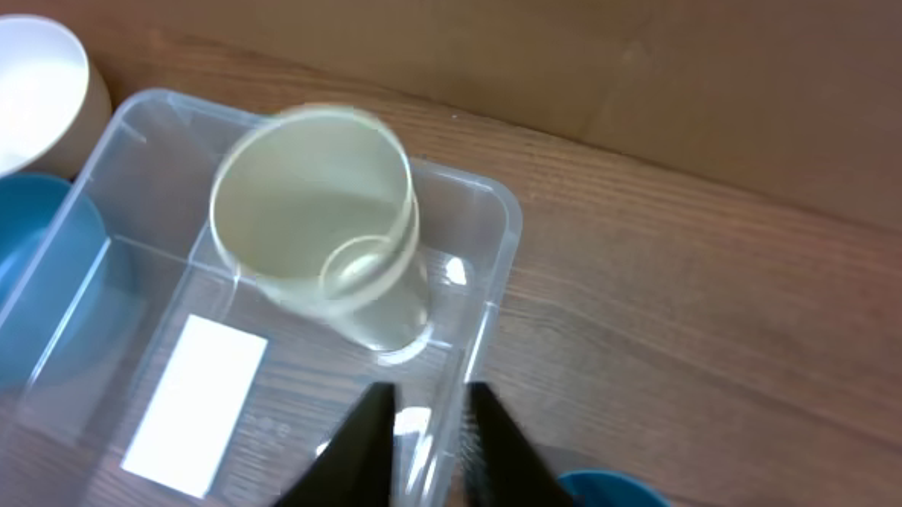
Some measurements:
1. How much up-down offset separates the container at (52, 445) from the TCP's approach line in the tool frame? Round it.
Down: 24 centimeters
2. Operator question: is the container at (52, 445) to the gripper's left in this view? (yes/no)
Yes
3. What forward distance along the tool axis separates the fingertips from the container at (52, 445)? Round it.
21 centimeters
